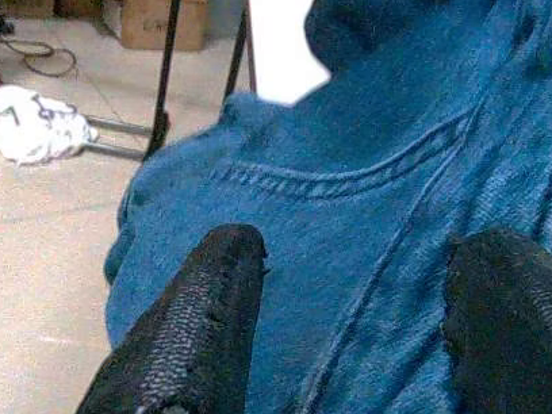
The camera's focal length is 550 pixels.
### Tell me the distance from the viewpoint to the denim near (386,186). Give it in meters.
0.152 meters.

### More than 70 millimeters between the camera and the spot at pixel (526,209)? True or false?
True.

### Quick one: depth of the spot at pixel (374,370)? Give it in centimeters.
10.0 centimeters.

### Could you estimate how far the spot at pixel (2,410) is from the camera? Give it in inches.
35.5 inches.

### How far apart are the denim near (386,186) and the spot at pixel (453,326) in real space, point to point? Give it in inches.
2.7 inches.

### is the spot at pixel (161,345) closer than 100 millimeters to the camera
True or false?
True.

